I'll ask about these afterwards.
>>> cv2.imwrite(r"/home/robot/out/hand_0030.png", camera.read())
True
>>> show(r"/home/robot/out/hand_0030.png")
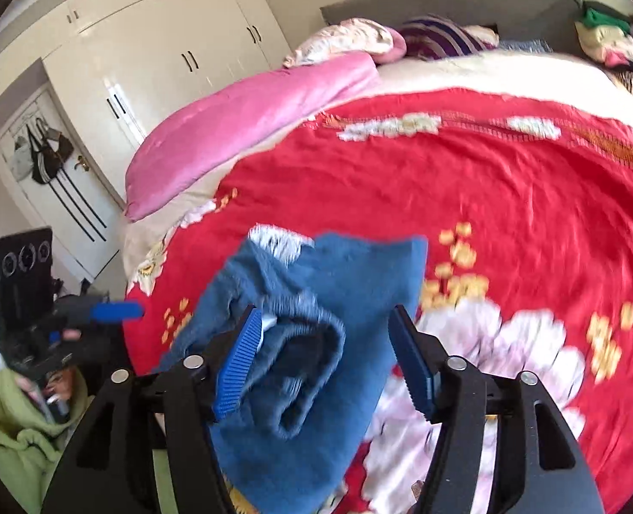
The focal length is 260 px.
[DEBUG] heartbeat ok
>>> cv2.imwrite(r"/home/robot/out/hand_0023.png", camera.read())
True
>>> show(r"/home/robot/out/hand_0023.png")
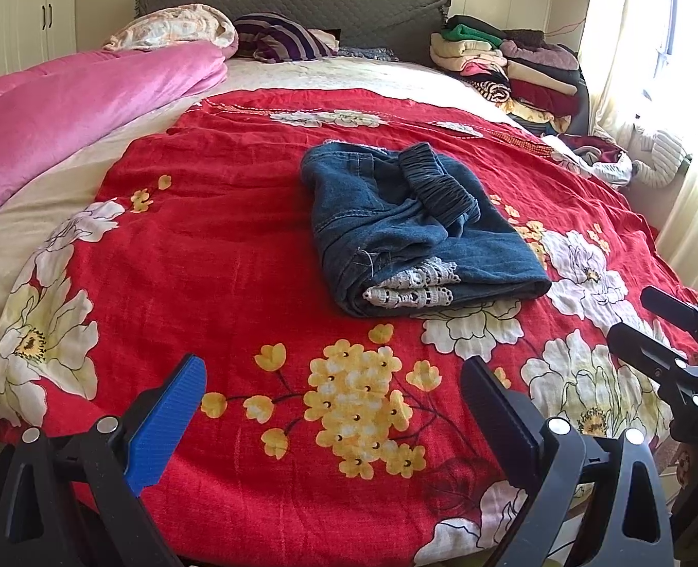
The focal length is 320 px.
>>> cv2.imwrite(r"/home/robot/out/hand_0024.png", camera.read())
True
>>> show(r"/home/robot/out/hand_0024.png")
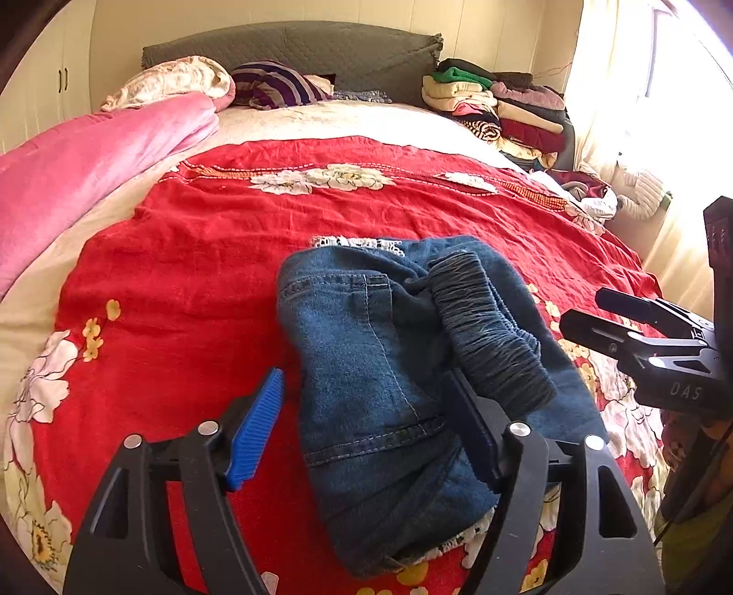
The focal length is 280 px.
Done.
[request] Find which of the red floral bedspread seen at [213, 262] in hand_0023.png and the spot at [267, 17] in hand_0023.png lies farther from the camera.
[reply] spot at [267, 17] in hand_0023.png
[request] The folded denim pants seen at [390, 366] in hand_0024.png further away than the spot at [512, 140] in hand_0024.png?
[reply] no
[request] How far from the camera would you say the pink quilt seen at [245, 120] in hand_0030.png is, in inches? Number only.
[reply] 28.6
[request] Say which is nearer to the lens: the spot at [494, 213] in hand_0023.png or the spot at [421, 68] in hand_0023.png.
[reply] spot at [494, 213] in hand_0023.png
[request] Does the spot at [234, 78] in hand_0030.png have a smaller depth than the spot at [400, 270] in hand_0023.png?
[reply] no
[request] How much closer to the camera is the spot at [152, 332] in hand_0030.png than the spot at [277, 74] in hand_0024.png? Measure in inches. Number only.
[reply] 27.5
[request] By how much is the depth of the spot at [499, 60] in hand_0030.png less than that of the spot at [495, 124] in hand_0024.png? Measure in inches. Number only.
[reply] 22.4
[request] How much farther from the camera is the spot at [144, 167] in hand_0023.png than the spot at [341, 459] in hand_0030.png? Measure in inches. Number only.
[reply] 6.8
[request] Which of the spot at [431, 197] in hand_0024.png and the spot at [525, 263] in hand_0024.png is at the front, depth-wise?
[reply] spot at [525, 263] in hand_0024.png
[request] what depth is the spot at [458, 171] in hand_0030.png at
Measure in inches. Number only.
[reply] 10.7
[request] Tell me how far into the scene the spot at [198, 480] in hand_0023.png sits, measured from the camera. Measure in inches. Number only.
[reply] 5.2
